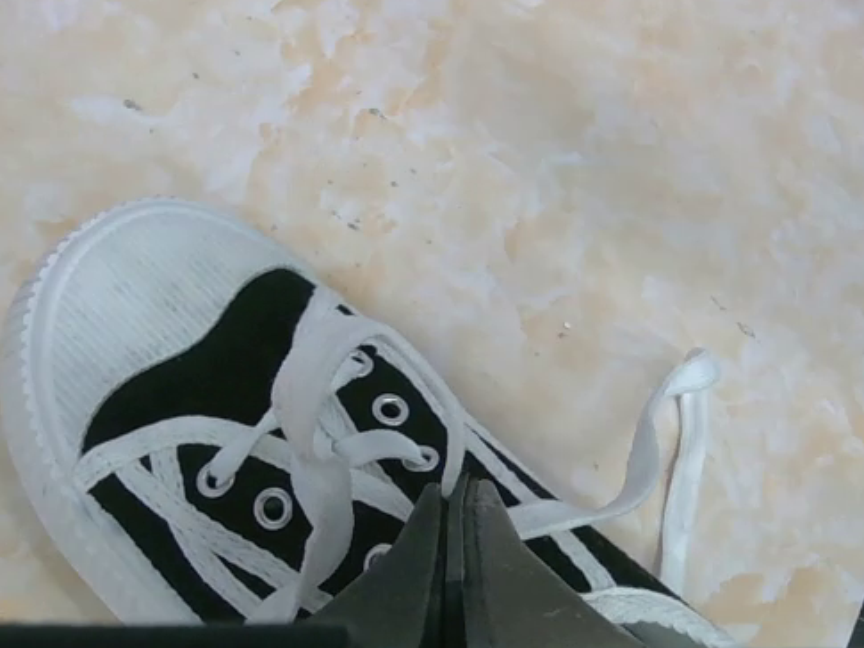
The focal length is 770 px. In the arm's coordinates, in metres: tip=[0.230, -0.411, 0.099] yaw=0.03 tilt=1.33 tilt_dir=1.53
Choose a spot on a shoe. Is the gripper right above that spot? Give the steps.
Shoe: pixel (236, 428)
Going straight down, the gripper lands at: (379, 590)
Error right in the picture ≈ -0.044 m
Error up in the picture ≈ 0.024 m
Picture right, in the arm's axes = (cos(yaw), sin(yaw)) = (cos(0.03), sin(0.03)) = (1.000, 0.030)
Picture up, in the arm's axes = (-sin(yaw), cos(yaw)) = (-0.030, 1.000)
Move = error right · picture right + error up · picture up = -0.044 · (1.000, 0.030) + 0.024 · (-0.030, 1.000) = (-0.045, 0.023) m
Target = tip + move = (0.230, -0.411) + (-0.045, 0.023) = (0.185, -0.388) m
Distance to move = √((-0.045)² + 0.023²) = 0.051 m
Lined up (within 0.02 m)? 0.051 ≥ 0.02, so no
